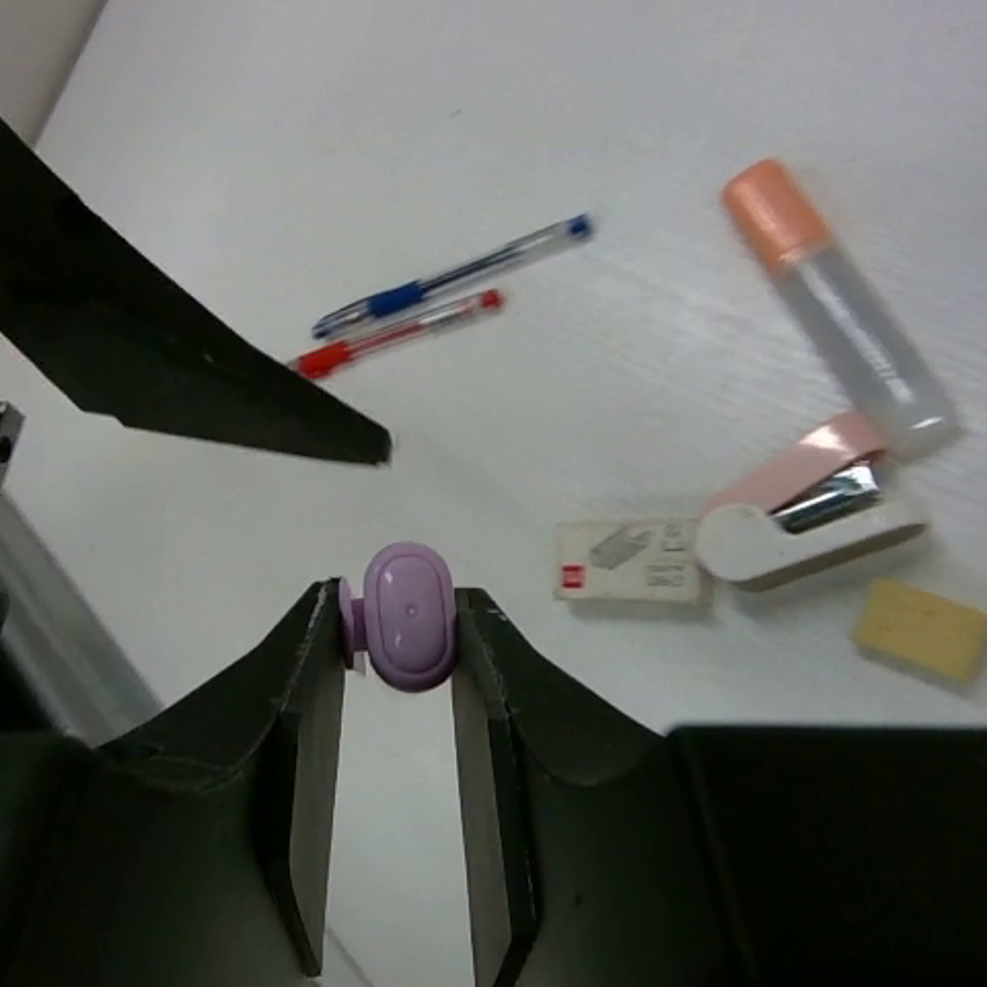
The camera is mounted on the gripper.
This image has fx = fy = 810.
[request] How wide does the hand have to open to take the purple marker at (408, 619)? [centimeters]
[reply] 1.9 cm
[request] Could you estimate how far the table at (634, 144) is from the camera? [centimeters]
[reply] Maybe 34.3 cm.
